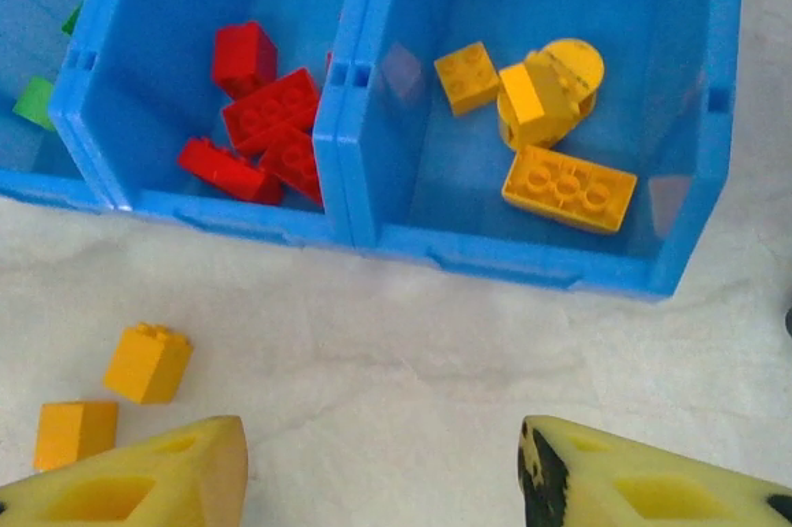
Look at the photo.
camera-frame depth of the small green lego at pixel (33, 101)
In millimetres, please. about 393mm
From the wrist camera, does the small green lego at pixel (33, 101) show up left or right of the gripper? left
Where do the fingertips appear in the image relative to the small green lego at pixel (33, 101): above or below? below
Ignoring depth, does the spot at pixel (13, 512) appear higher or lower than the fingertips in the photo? lower
